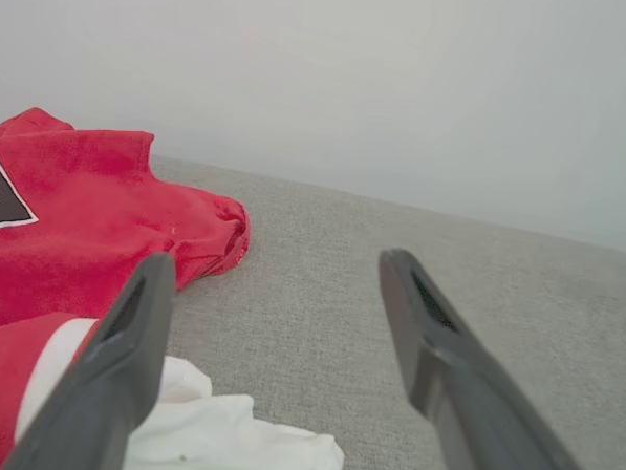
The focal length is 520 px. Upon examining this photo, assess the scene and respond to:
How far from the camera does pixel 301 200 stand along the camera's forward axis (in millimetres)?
407

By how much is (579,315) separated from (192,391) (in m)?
0.263

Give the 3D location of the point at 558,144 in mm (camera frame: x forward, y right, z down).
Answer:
(591, 276, -103)

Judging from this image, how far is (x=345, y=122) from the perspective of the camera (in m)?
0.565

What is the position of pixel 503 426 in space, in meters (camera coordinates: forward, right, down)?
(0.069, 0.024, 0.024)

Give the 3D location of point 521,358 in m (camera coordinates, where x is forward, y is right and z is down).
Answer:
(0.308, 0.119, 0.070)

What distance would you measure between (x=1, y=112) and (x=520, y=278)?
0.564m

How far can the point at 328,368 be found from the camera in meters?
0.275

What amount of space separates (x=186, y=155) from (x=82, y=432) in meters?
0.543

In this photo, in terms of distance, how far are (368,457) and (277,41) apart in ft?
1.341

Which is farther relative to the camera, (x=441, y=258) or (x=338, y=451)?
(x=441, y=258)

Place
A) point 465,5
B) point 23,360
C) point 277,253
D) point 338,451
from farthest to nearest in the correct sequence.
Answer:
1. point 465,5
2. point 277,253
3. point 338,451
4. point 23,360

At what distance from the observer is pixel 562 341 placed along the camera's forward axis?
327 millimetres

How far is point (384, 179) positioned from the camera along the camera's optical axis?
607 mm

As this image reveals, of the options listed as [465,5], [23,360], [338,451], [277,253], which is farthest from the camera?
[465,5]

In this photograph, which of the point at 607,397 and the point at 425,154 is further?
the point at 425,154

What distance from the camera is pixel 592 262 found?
418 mm

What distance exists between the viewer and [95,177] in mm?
335

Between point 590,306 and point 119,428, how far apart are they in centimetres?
36.1

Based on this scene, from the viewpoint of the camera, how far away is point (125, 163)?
365 mm

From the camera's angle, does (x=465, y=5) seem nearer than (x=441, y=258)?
No

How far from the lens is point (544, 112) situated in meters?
0.568

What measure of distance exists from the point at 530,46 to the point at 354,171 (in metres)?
0.224
